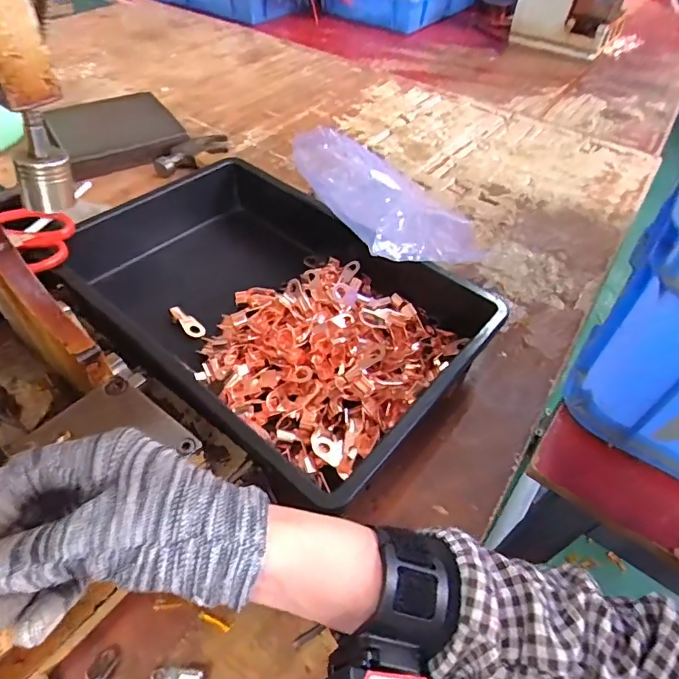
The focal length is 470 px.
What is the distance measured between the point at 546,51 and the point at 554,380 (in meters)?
1.172

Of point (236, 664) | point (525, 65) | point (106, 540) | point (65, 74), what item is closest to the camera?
point (106, 540)

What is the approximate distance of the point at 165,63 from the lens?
35.38 inches

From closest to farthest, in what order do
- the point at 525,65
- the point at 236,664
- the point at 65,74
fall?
the point at 236,664, the point at 65,74, the point at 525,65

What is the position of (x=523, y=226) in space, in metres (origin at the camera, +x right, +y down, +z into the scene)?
(0.234, -0.145, 0.594)

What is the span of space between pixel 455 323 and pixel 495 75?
2.911 feet

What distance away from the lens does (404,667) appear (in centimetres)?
21.3

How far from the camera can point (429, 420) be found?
1.300 feet

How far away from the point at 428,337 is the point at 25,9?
0.354m

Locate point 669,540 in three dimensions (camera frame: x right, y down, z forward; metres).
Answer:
(0.243, 0.148, 0.343)

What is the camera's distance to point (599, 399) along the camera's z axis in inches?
20.25

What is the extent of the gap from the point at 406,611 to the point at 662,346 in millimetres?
306

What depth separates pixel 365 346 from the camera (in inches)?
15.98

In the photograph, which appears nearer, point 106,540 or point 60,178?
point 106,540

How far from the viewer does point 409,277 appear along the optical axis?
0.494 m

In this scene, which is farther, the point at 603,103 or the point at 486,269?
the point at 603,103

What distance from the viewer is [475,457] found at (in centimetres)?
38.3

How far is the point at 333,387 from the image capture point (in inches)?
14.93

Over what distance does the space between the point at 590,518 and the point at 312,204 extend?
391 millimetres

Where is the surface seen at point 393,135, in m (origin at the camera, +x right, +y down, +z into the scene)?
(0.087, -0.332, 0.760)

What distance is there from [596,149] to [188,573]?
898 mm

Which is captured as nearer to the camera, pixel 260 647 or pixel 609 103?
pixel 260 647

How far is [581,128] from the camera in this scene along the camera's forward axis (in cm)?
89.3
